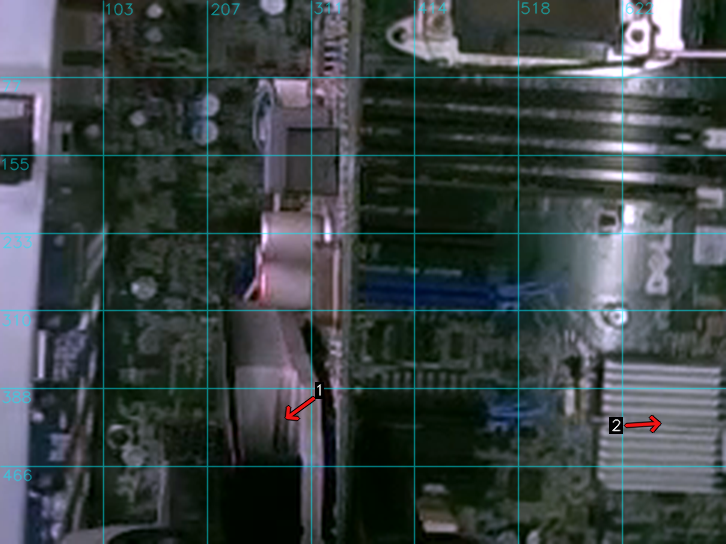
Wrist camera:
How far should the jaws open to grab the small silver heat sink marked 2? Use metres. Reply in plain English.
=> Width-wise, the small silver heat sink marked 2 comes in at 0.044 meters.
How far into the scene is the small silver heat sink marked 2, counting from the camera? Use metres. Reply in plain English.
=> Along the camera's viewing axis, the small silver heat sink marked 2 is 0.405 meters out.
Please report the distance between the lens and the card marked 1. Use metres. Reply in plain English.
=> The card marked 1 sits 0.142 meters from the camera.
